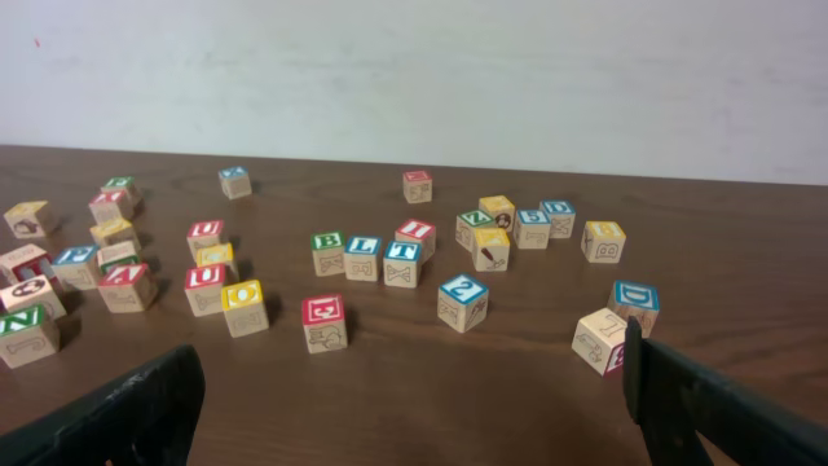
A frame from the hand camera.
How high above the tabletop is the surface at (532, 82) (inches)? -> 4.8
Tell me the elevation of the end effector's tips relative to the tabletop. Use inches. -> 6.5
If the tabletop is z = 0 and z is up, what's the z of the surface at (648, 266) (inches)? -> 0.0
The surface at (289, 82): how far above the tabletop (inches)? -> 4.5
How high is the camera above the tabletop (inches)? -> 9.6
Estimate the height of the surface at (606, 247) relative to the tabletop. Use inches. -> 0.7
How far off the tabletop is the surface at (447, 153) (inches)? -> 0.8
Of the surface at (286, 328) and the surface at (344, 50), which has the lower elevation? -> surface at (286, 328)
